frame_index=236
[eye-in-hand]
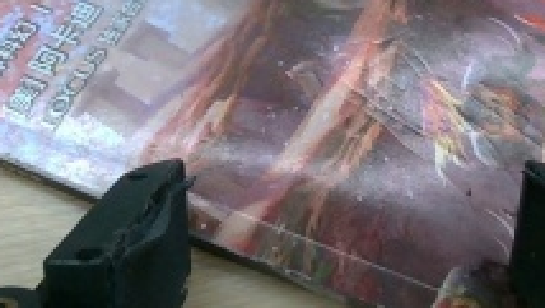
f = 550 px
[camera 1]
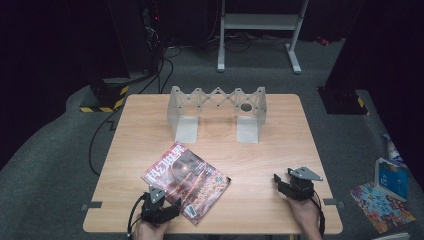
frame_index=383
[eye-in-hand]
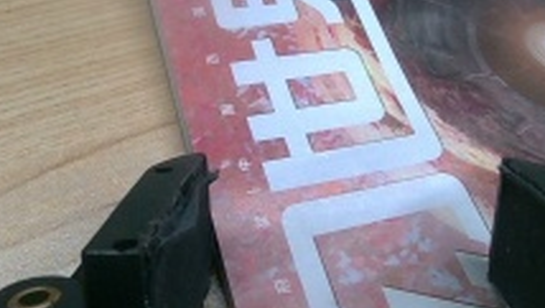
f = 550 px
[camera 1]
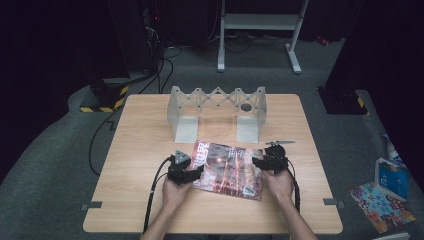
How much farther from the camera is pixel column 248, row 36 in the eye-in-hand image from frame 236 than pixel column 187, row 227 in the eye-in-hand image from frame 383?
7.2 cm
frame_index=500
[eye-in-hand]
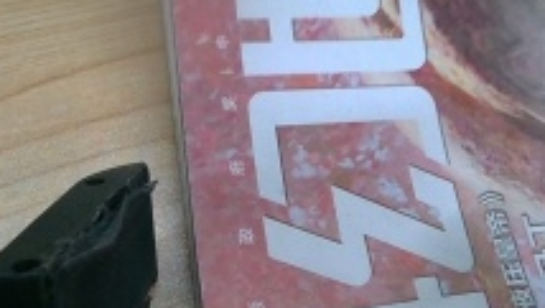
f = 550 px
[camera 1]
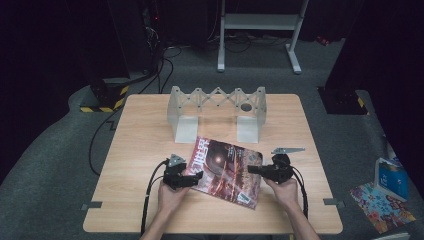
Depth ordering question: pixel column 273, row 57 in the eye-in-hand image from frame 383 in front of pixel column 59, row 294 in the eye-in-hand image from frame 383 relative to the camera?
No
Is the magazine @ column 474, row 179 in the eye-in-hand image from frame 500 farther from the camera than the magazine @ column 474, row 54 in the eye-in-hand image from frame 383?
No
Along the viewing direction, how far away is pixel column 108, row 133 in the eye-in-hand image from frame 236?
12.8 cm
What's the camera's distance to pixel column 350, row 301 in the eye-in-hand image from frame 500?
9.0 cm
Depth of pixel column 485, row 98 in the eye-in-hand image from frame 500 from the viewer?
11.3 cm
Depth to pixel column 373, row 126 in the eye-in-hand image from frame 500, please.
10.3 cm
